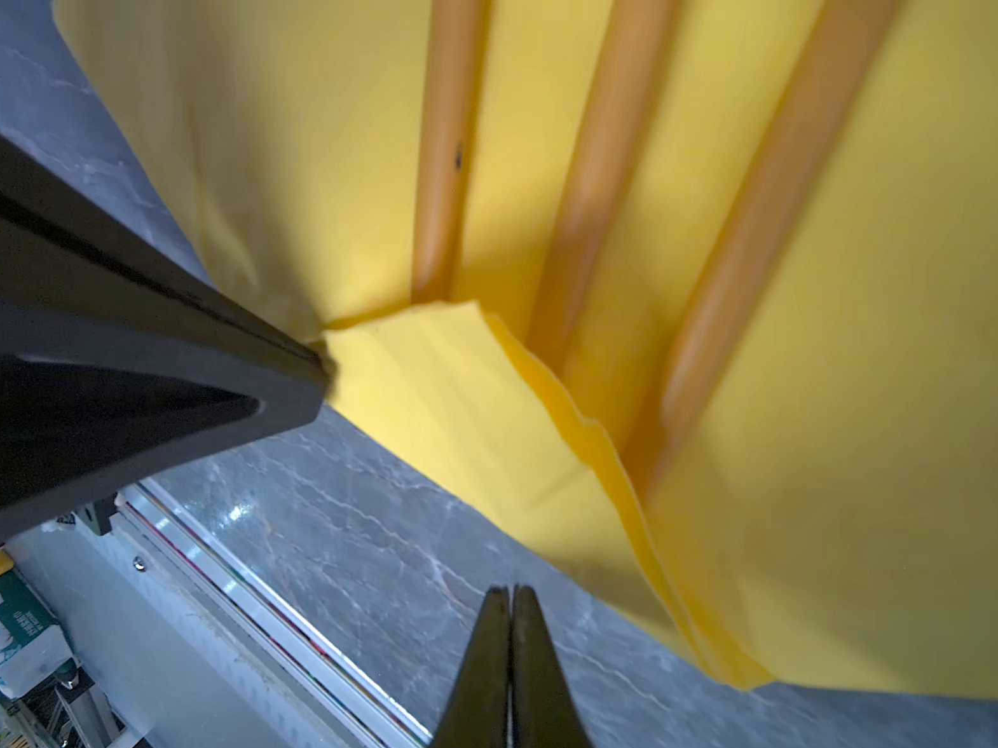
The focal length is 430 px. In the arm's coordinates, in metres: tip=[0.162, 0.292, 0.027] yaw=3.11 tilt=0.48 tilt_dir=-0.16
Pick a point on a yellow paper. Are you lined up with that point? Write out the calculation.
Yellow paper: pixel (876, 530)
Spot straight below the gripper: (534, 555)
Offset right in the picture ≈ 0.059 m
Offset up in the picture ≈ 0.034 m
Picture right, in the arm's axes = (cos(yaw), sin(yaw)) = (cos(3.11), sin(3.11)) = (-1.000, 0.032)
Picture up, in the arm's axes = (-sin(yaw), cos(yaw)) = (-0.032, -1.000)
Move = offset right × picture right + offset up × picture up = 0.059 × (-1.000, 0.032) + 0.034 × (-0.032, -1.000) = (-0.060, -0.032) m
New position = tip + move = (0.162, 0.292) + (-0.060, -0.032) = (0.102, 0.260) m
Length of the move = √((-0.060)² + (-0.032)²) = 0.068 m
Lined up (within 0.02 m)? 0.068 ≥ 0.02, so no
